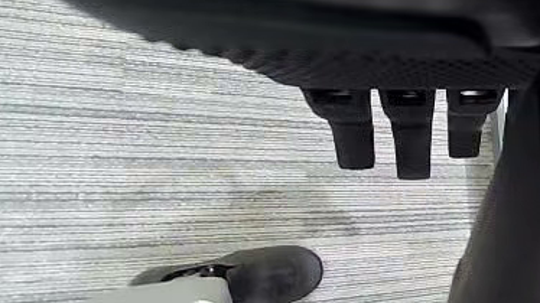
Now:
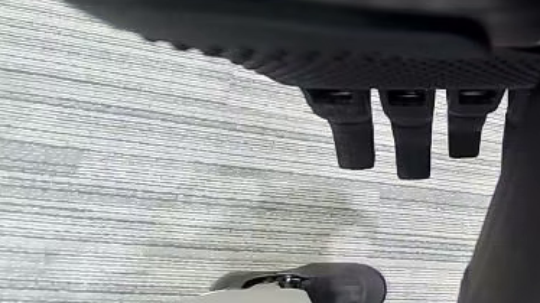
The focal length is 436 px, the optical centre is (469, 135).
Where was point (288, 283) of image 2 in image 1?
[210, 273]
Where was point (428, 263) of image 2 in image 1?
[364, 236]
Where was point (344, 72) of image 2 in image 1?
on the gripper
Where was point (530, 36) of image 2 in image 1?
on the gripper
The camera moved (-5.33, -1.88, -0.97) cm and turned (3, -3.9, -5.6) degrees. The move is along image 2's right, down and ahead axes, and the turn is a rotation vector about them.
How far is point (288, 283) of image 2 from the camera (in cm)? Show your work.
Same point in image 1: (210, 273)
Lens distortion: small
With the camera's turn undone = (210, 273) rotated by (-3, 3.9, 5.6) degrees = (232, 269)
Shift in x = 232 - 288 = -56 px
Pixels from centre = 232 - 469 = -237 px
Depth = (focal length * move right - pixels from centre * move ahead) / shift = (436 * (-5.33) - (-237) * (-0.97)) / (-56) = (-2323.88 - 229.89) / (-56) = -2553.77 / (-56) = 45.6 cm
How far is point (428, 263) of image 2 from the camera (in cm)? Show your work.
Same point in image 1: (364, 236)
Lens distortion: small
With the camera's turn undone = (364, 236) rotated by (-3, 3.9, 5.6) degrees = (383, 249)
Shift in x = 383 - 428 = -45 px
Pixels from centre = 383 - 469 = -86 px
Depth = (focal length * move right - pixels from centre * move ahead) / shift = (436 * (-5.33) - (-86) * (-0.97)) / (-45) = (-2323.88 - 83.42) / (-45) = -2407.3 / (-45) = 53.5 cm
